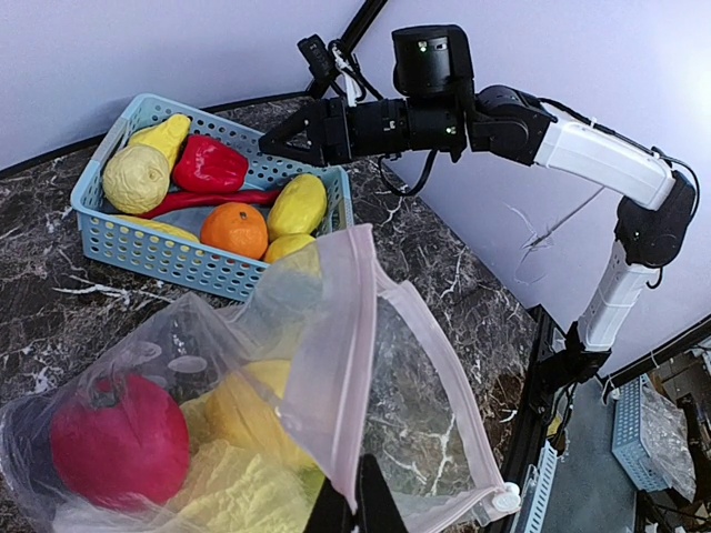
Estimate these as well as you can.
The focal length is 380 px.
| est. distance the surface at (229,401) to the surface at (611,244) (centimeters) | 76.5 |
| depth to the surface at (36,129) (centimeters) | 33.4 |
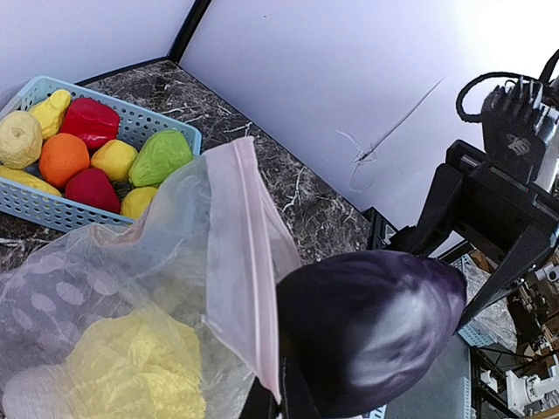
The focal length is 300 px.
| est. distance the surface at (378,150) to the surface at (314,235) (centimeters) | 30.3 |
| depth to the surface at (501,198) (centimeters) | 14.3 |
